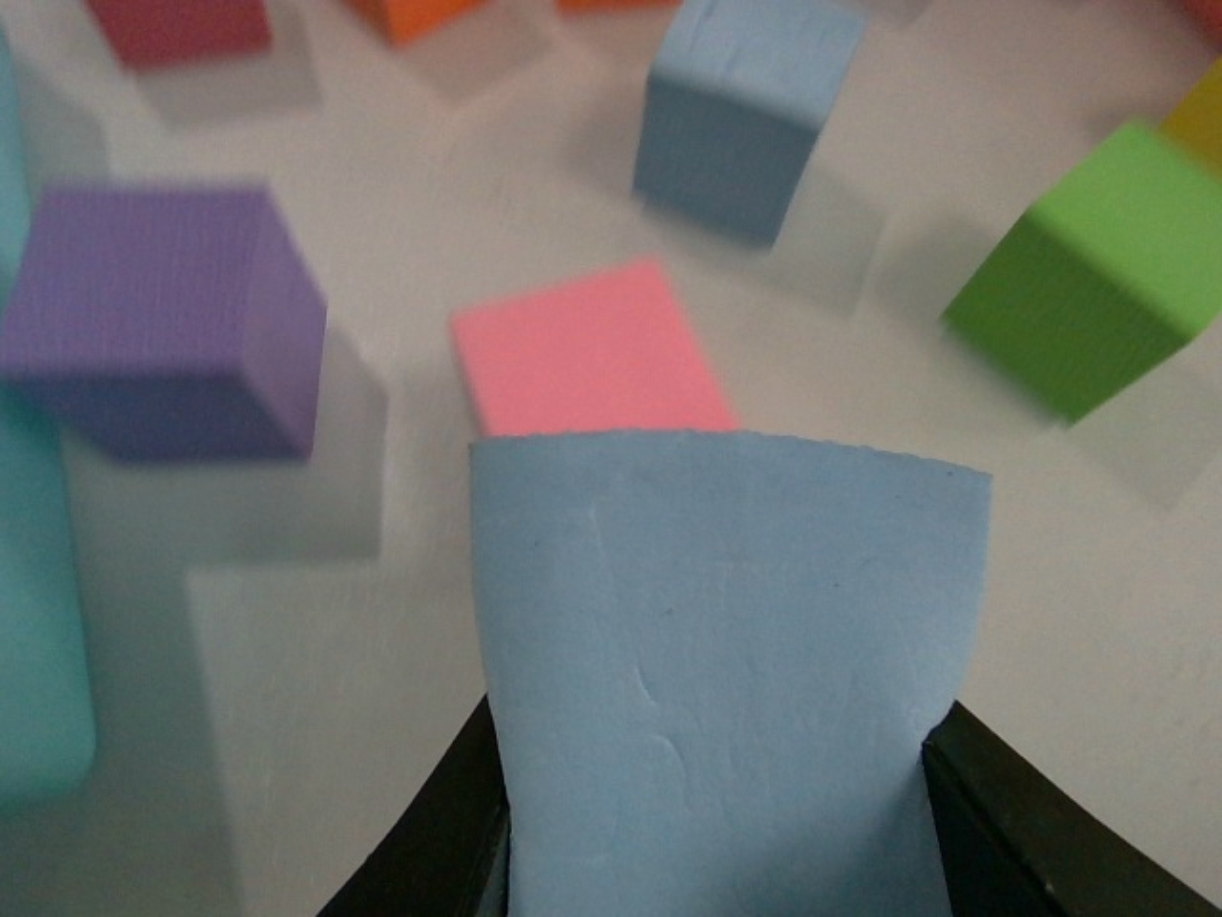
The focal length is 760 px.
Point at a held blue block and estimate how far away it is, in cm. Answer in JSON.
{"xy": [715, 660], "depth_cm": 7.6}
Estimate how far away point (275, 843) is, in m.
0.203
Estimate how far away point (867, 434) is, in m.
0.265
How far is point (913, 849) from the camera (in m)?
0.076
